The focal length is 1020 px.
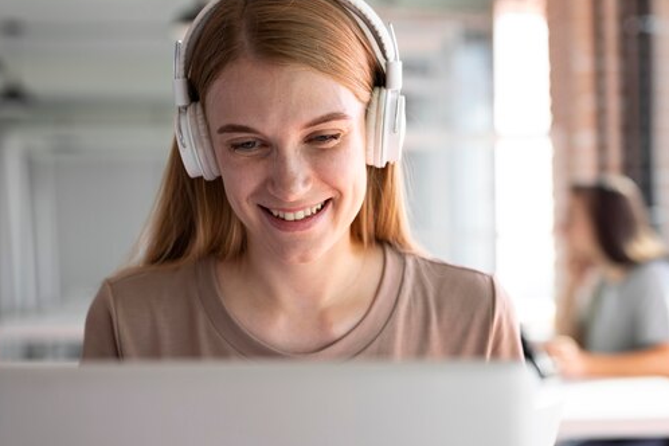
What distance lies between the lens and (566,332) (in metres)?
3.56

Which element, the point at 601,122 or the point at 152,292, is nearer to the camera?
the point at 152,292

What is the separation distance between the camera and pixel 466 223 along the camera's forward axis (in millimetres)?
6389

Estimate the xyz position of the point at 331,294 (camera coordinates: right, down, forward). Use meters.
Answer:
(0.00, 0.09, 1.27)

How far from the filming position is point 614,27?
188 inches

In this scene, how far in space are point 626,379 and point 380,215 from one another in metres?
1.67

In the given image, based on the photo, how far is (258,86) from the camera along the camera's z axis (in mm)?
1111

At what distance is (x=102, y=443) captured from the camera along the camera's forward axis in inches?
26.3

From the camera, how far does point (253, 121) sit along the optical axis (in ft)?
3.63

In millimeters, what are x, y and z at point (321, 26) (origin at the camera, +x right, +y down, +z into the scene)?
(-14, -220, 1149)

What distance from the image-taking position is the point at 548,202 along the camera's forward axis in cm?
570

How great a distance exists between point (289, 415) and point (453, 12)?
703 centimetres

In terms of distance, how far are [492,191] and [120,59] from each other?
539 centimetres

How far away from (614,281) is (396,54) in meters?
2.17

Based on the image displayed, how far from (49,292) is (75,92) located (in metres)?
2.35

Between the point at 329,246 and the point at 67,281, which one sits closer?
the point at 329,246

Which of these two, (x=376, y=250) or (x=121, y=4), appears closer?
(x=376, y=250)

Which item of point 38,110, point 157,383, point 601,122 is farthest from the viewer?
point 38,110

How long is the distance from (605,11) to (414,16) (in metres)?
2.05

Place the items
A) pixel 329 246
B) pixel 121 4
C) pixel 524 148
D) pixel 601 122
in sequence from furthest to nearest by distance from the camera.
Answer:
1. pixel 121 4
2. pixel 524 148
3. pixel 601 122
4. pixel 329 246

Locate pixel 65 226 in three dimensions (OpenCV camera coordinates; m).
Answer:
(-3.31, 0.04, 12.51)

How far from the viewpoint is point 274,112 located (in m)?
1.10

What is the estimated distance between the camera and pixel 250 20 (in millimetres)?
1148
